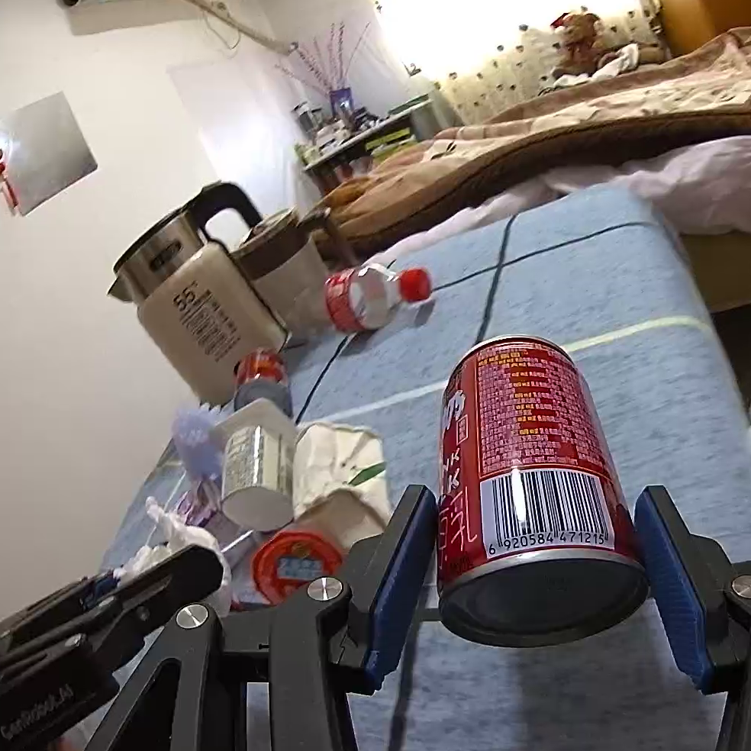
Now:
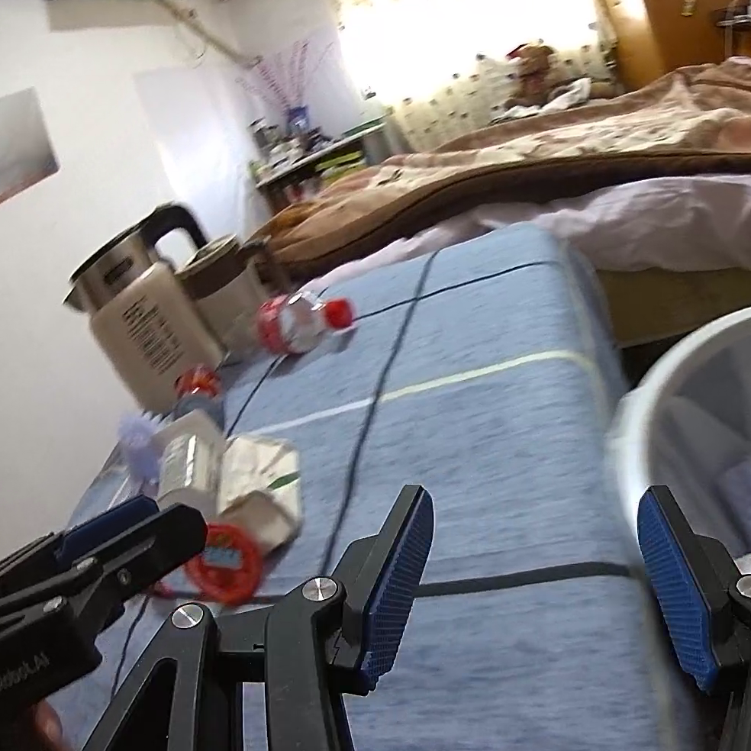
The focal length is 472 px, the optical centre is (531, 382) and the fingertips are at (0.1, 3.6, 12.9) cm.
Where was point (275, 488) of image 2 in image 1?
[360, 483]
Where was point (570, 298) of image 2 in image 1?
[673, 260]
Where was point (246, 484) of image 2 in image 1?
[326, 481]
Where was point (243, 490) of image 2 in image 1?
[323, 488]
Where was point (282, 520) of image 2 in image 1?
[371, 520]
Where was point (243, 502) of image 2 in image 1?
[325, 503]
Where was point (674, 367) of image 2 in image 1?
out of view
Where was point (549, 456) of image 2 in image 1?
[691, 437]
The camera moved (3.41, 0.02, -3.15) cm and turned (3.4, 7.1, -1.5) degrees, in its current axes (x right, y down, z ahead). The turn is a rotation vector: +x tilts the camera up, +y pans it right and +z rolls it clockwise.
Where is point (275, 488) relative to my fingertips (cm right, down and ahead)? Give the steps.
Same point in image 1: (360, 483)
Lens distortion: too large to triangulate
Depth by eye ≈ 25.1 cm
Right of the camera ≈ -15.6 cm
Down from the camera ≈ 6.5 cm
Offset = (right, down, depth) - fingertips = (-15.6, 6.5, 25.1) - (0.1, 3.6, 12.9) = (-15.7, 2.9, 12.2) cm
Would closing now pinch that exact spot? no
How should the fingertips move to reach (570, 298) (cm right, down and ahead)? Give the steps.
Same point in image 1: (673, 260)
Lens distortion: too large to triangulate
Depth by eye ≈ 37.4 cm
Right of the camera = (x - centre x) · depth / focal length = (570 - 531) · 37.4 / 472 = 3.1 cm
Down from the camera = (y - centre y) · depth / focal length = (298 - 382) · 37.4 / 472 = -6.7 cm
Offset = (right, down, depth) - fingertips = (3.1, -6.7, 37.4) - (0.1, 3.6, 12.9) = (3.0, -10.3, 24.5) cm
Would closing now pinch that exact spot? no
